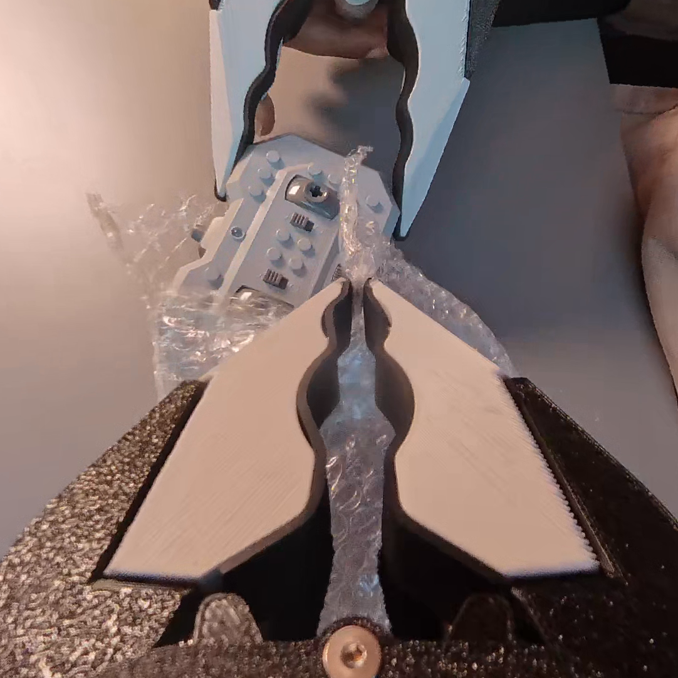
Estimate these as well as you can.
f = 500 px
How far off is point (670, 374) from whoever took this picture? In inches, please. 8.7 inches
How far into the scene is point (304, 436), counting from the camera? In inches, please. 3.3 inches
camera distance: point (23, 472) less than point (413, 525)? no
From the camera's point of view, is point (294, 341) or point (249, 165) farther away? point (249, 165)
